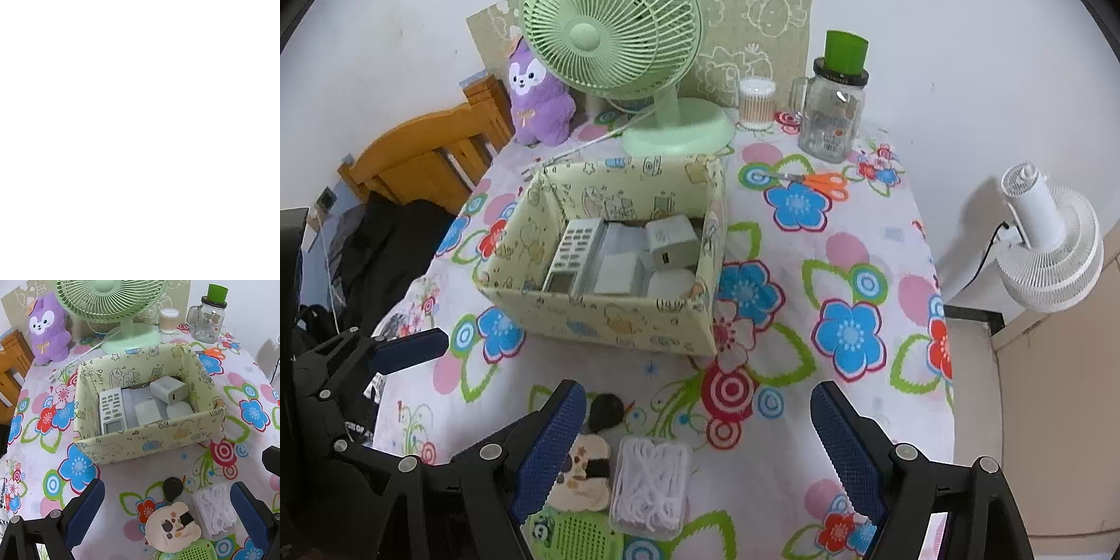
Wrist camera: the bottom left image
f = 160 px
**Please report the distance between the lens and the round cream disc at (172, 528). In centimeters, please.**
19.1

**Let me know the depth of the flat white adapter at (147, 413). In centimeters, please.**
26.8

**When you look at this photo, can you tell me which of the two, the patterned fabric box at (154, 437) or the rounded white case at (179, 411), is positioned farther away from the camera that took it?**
rounded white case

**Estimate the true distance between the rounded white case at (179, 411) and the patterned fabric box at (154, 437). In centimeters, please.**
9.7

**What's the distance from my viewpoint to the white remote at (112, 411)? In centimeters, please.**
28.1

**Can you tell how far the point at (93, 498) is from the camera? In centimeters, please.**
9.5

